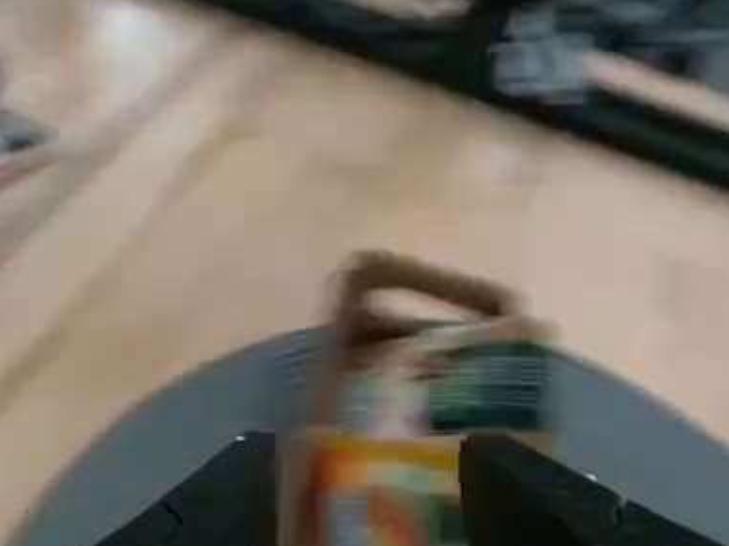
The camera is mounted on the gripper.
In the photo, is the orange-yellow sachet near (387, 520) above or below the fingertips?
Below
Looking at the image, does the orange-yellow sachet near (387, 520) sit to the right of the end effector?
Yes
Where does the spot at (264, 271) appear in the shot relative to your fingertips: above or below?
Above
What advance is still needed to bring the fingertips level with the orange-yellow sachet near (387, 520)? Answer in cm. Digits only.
6.8
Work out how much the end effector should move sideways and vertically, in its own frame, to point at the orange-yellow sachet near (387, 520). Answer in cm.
right by 1.4, then down by 6.7
